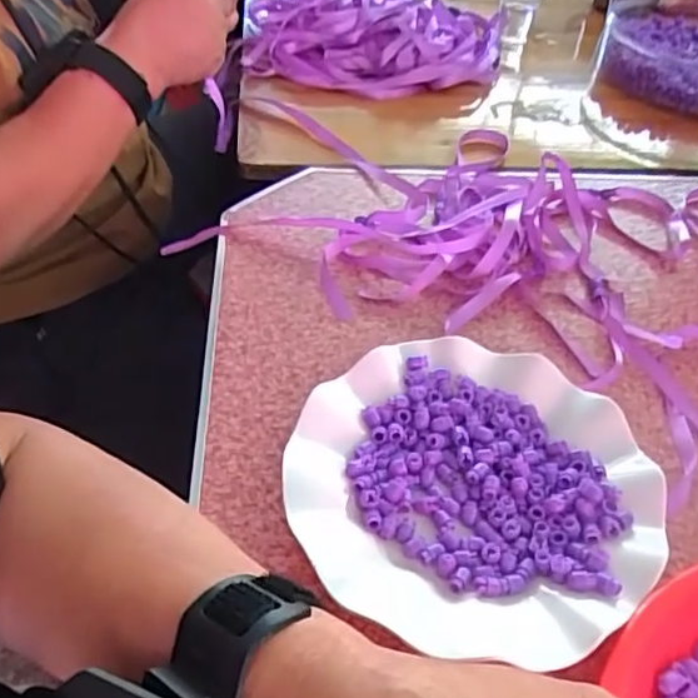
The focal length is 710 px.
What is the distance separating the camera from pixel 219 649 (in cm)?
22.6

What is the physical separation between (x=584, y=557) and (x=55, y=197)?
1.441 feet

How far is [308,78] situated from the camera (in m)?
0.69

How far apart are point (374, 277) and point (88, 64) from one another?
11.24 inches

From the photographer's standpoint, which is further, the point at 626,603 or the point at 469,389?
the point at 469,389

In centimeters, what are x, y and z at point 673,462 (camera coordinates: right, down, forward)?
(18.0, 6.3, 39.1)

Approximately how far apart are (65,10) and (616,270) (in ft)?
1.68

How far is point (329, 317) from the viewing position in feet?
1.51

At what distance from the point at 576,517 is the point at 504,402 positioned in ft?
0.25

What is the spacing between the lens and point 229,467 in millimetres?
371

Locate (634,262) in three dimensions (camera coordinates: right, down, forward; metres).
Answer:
(0.211, -0.064, 0.525)

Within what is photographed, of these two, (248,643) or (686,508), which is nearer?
(248,643)

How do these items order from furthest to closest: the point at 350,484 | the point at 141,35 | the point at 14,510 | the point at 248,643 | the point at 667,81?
1. the point at 667,81
2. the point at 141,35
3. the point at 350,484
4. the point at 14,510
5. the point at 248,643

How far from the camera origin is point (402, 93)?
698mm

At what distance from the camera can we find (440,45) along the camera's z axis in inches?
27.81

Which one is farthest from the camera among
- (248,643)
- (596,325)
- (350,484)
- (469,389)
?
(596,325)

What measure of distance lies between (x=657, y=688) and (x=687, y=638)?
3.0cm

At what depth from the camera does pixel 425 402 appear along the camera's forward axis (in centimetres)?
38.7

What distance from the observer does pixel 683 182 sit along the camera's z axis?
625 millimetres

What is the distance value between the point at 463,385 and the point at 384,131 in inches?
14.25

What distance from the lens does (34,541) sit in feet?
0.94

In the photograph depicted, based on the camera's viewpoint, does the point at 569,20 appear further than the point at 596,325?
Yes

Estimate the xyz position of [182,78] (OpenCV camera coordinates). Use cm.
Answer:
(-13.3, -21.6, 57.8)
